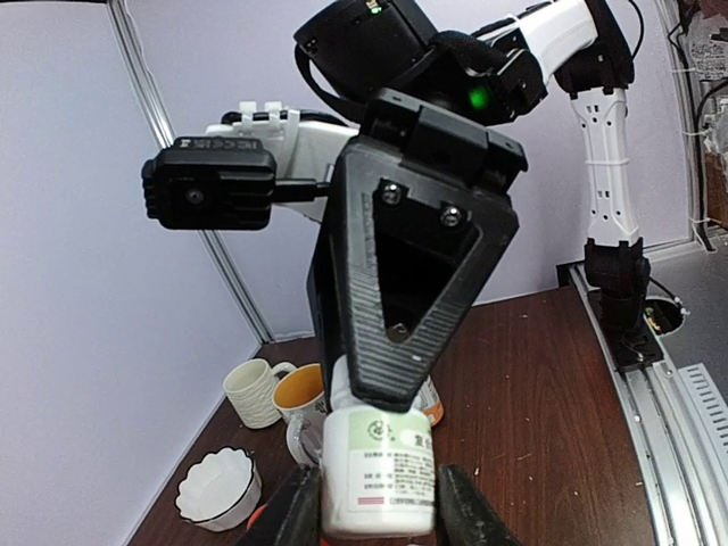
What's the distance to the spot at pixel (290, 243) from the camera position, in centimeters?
81.7 centimeters
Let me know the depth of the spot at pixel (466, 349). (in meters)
0.603 meters
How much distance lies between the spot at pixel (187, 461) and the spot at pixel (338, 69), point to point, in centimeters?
67.3 centimeters
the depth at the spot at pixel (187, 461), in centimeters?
58.5 centimeters
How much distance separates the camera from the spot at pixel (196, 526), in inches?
17.3 inches
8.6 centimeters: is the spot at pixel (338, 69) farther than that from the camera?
yes
